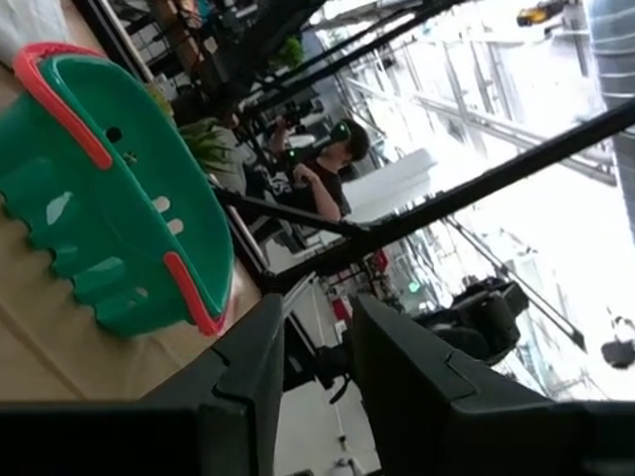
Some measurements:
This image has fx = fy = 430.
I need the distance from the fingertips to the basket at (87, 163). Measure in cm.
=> 21.4 centimetres
